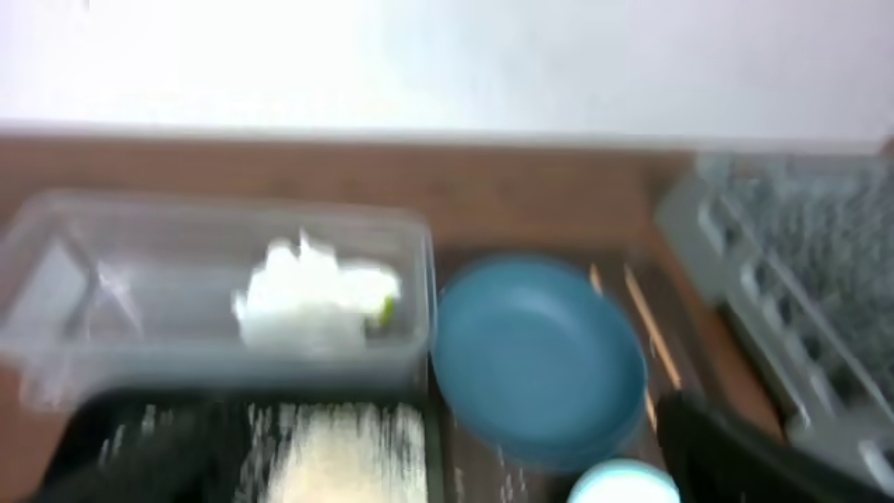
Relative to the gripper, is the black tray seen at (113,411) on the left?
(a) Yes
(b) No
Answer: (a) Yes
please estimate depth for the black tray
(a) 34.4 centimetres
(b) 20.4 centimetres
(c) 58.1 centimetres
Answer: (a) 34.4 centimetres
